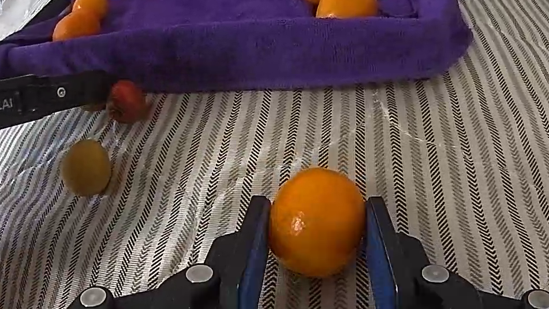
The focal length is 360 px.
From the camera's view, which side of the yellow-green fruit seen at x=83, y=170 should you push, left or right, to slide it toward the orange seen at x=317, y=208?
left
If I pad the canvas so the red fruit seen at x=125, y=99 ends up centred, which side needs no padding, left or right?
right
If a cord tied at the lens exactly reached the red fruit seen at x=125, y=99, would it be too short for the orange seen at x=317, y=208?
no
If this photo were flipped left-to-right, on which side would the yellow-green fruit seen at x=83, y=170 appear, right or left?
right
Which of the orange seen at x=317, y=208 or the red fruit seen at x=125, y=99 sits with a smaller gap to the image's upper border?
the red fruit
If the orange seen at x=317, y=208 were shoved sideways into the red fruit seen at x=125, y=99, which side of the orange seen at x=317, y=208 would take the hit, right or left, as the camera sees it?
left
